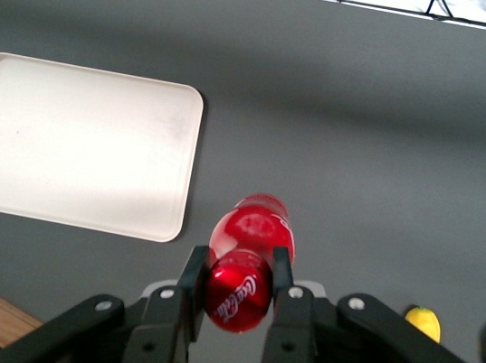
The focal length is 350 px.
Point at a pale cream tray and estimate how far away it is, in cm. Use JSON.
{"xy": [81, 146], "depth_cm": 59.1}
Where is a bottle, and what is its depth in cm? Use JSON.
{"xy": [246, 236], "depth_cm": 18.7}
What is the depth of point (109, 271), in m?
0.592
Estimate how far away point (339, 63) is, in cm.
58.6
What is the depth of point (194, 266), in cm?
13.2
